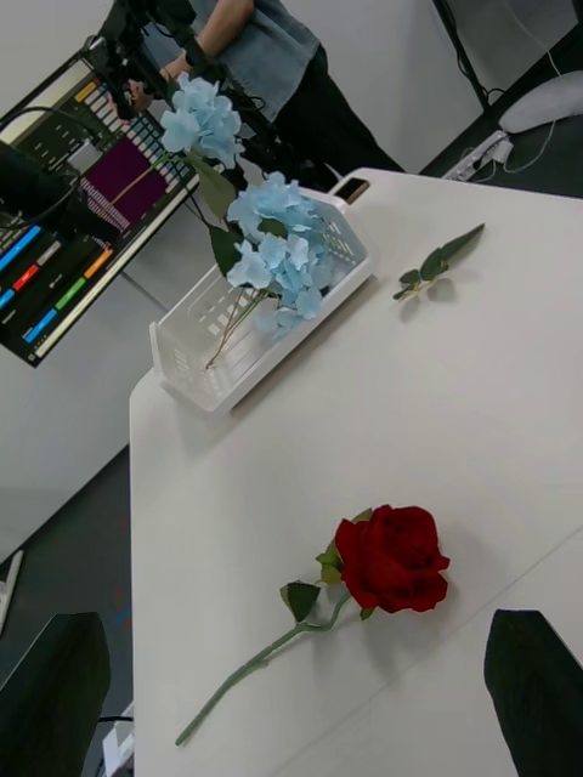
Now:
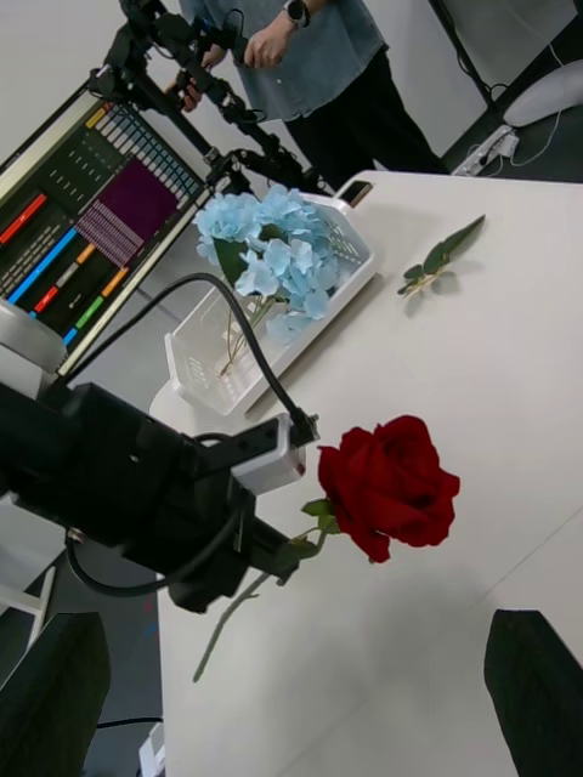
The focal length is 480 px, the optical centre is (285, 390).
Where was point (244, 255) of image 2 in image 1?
[239, 245]
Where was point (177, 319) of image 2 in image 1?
[163, 308]
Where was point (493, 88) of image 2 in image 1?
[490, 92]
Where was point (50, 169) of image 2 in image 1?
[35, 141]
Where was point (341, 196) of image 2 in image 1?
[337, 192]
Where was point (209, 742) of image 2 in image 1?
[181, 750]
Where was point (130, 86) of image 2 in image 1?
[124, 62]
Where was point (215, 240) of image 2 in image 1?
[210, 228]
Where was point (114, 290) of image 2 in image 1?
[97, 272]
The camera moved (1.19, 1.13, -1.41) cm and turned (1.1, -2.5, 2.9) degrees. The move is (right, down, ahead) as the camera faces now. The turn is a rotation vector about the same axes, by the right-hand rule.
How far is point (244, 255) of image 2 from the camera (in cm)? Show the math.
Same point in image 1: (239, 245)
Lens distortion: small
Corrected for the turn = (239, 245) rotated by (-1.1, 2.5, -2.9) degrees = (253, 257)
Parallax in x = 253 − 244 = 9 px, too small to triangulate
Estimated depth ≈ 67.2 cm
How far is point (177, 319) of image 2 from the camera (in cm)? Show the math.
Same point in image 1: (163, 308)
Lens distortion: small
Corrected for the turn = (163, 308) rotated by (-1.1, 2.5, -2.9) degrees = (182, 324)
Parallax in x = 182 − 177 = 5 px, too small to triangulate
Estimated depth ≈ 246.1 cm
